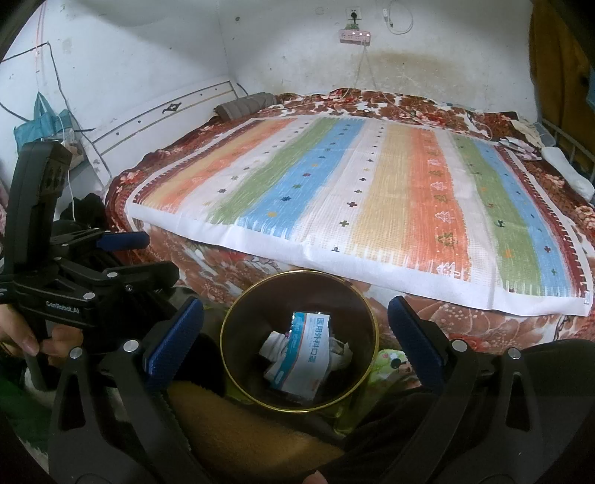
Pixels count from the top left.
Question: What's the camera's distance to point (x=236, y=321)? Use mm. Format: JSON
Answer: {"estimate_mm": 372}

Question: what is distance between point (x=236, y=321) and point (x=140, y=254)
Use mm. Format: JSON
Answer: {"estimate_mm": 632}

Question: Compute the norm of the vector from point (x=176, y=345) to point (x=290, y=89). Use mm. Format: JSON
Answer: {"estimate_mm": 1627}

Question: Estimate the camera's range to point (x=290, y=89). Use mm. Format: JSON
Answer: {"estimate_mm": 1332}

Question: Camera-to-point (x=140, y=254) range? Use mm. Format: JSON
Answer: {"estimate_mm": 747}

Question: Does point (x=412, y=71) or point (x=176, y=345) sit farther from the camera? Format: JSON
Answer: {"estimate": "point (x=412, y=71)"}

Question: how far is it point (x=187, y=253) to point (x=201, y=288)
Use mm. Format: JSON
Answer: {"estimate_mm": 234}

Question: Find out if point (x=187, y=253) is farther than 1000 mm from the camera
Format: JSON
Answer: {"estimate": false}

